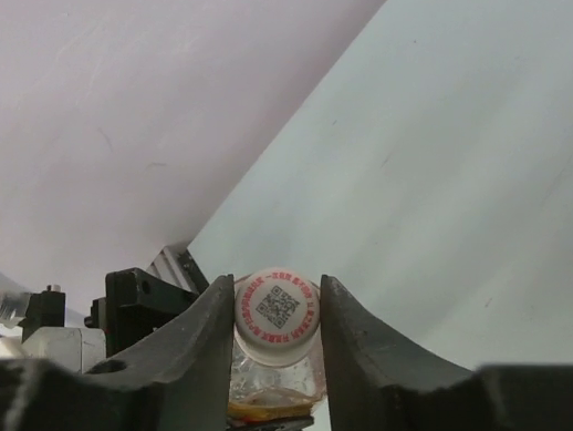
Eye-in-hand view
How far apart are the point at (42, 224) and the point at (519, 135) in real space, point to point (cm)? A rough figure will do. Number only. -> 70
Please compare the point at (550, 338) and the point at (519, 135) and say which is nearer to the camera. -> point at (550, 338)
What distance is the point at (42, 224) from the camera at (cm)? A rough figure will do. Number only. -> 70
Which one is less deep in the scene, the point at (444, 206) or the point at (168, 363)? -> point at (168, 363)
